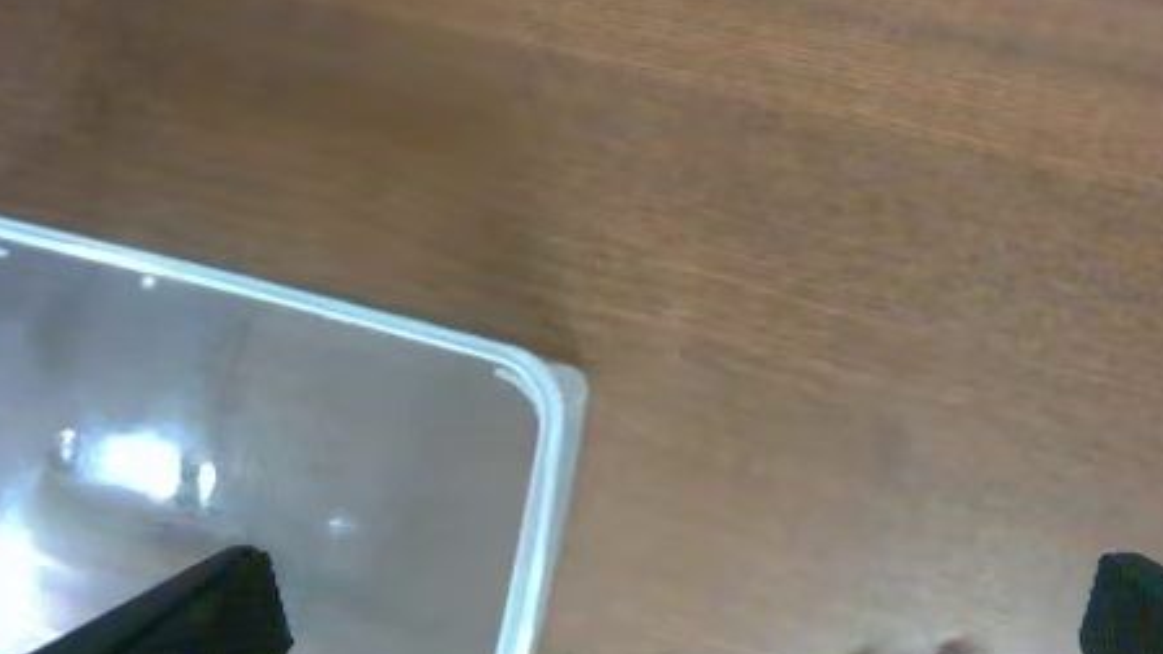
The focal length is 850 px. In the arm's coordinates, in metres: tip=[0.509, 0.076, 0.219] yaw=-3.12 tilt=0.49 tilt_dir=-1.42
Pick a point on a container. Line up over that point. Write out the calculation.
Container: pixel (131, 411)
Going straight down, the gripper lands at: (720, 407)
Gap right in the image ≈ -0.241 m
Gap up in the image ≈ -0.005 m
Image right, in the arm's axes = (cos(yaw), sin(yaw)) = (cos(-3.12), sin(-3.12)) = (-1.000, -0.022)
Image up, in the arm's axes = (-sin(yaw), cos(yaw)) = (0.022, -1.000)
Move = gap right · image right + gap up · image up = -0.241 · (-1.000, -0.022) + (-0.005) · (0.022, -1.000) = (0.241, 0.010) m
Goal = tip + move = (0.509, 0.076) + (0.241, 0.010) = (0.750, 0.086) m
Length of the move = √(0.241² + 0.010²) = 0.241 m
Lined up before the move (within 0.02 m)? 0.241 ≥ 0.02, so no
